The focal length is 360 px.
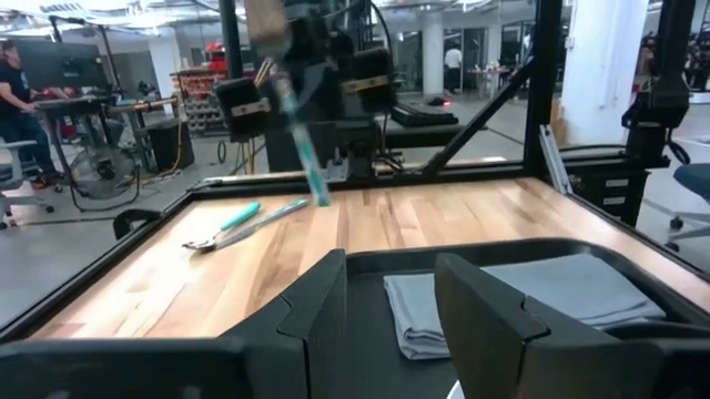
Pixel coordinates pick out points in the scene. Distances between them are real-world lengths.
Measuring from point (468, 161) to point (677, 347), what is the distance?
0.80 metres

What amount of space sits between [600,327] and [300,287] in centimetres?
33.7

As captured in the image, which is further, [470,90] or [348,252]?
[470,90]

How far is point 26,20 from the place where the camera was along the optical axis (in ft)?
11.40

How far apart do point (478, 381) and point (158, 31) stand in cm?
536.9

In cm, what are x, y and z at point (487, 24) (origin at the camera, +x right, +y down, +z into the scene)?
(149.8, -206.2, 412.9)

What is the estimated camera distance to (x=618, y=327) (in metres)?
0.31

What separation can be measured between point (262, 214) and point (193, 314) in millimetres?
283

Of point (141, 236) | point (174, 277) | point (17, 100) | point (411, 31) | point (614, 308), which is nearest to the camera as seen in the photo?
point (614, 308)

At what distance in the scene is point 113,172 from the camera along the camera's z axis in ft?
11.56

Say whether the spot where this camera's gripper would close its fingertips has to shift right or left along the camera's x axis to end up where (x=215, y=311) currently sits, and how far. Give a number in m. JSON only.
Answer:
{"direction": "left", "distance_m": 0.169}

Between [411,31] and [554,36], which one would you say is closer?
[554,36]

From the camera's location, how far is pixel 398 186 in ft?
2.45

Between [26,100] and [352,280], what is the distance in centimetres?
400.8

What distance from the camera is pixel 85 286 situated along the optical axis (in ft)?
1.50

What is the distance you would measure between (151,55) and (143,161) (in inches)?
58.91

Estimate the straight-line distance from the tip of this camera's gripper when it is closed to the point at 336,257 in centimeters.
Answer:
1.9

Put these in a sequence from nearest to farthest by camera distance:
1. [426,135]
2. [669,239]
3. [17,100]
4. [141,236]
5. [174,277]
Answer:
[174,277] → [141,236] → [426,135] → [669,239] → [17,100]

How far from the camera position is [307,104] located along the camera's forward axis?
1.184 ft

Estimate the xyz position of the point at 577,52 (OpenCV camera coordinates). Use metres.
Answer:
(2.070, -1.419, 3.356)

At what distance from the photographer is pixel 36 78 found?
2978mm

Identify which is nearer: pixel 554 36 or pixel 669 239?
pixel 554 36

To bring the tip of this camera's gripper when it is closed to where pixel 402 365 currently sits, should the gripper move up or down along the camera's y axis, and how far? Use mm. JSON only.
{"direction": "down", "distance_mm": 119}

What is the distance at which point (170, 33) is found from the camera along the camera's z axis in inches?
173.22

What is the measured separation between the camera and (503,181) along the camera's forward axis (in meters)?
0.73

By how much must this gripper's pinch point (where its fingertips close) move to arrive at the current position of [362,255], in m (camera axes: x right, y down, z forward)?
(-0.005, 0.047, 0.342)

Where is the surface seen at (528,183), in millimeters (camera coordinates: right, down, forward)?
(338, -38, 710)
